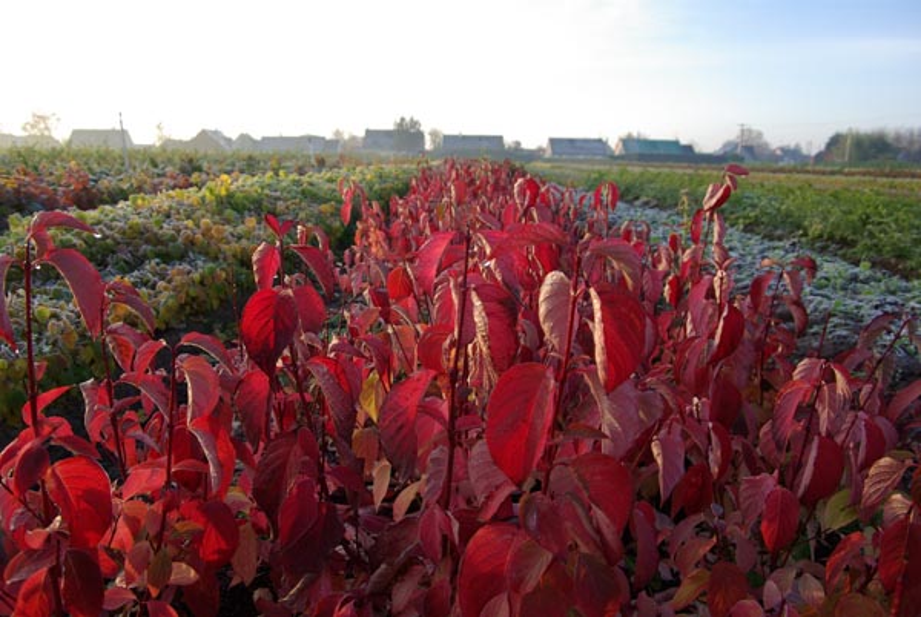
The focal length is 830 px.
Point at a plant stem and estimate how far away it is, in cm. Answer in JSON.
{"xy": [456, 375], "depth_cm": 60.0}
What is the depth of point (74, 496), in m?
0.595
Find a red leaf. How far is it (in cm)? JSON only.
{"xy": [521, 418], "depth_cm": 58.8}
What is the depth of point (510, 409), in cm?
58.8
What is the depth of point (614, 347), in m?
0.586
